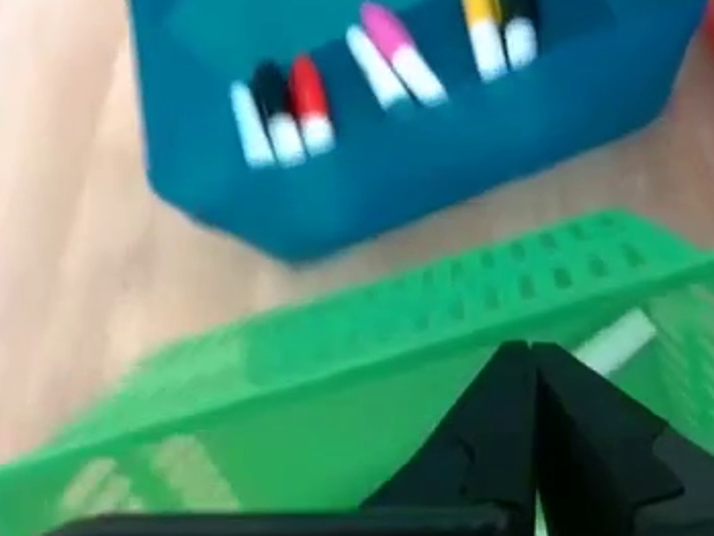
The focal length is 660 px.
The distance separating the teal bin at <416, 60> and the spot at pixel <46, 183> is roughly 0.184 m.
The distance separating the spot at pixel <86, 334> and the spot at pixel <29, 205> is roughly 0.081 m.
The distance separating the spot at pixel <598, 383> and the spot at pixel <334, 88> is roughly 0.225 m.
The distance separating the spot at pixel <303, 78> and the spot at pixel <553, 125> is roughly 0.117 m.
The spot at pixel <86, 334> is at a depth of 0.285 m.
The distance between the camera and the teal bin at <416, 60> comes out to 0.267 m.
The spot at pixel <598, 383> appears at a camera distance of 0.085 m.
